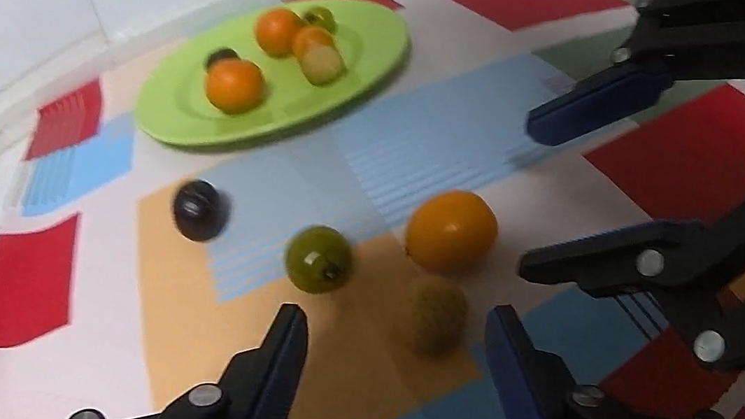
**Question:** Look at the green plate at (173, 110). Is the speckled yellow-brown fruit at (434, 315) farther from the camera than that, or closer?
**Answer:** closer

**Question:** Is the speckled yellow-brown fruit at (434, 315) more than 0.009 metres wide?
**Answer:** yes

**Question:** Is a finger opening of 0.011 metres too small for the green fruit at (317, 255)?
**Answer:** yes

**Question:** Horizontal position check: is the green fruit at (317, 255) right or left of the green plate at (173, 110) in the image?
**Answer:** right

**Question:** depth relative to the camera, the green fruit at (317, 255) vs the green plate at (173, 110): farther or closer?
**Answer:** closer

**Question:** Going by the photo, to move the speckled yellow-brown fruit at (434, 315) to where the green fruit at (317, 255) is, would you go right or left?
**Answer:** left

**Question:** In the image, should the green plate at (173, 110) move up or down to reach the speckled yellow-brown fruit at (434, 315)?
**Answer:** down

